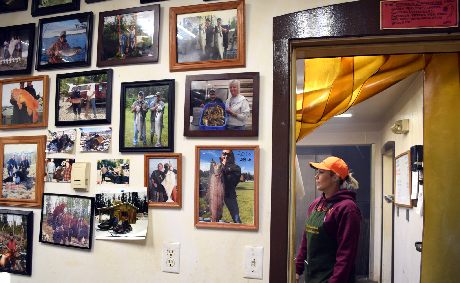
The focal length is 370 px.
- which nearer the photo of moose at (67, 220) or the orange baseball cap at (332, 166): photo of moose
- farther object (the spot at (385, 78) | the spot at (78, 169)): spot at (385, 78)
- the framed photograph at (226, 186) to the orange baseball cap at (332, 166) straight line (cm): 140
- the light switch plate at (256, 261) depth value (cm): 130
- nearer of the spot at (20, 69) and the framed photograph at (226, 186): framed photograph at (226, 186)
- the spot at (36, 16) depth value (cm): 161
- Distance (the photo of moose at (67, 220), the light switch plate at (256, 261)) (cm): 78
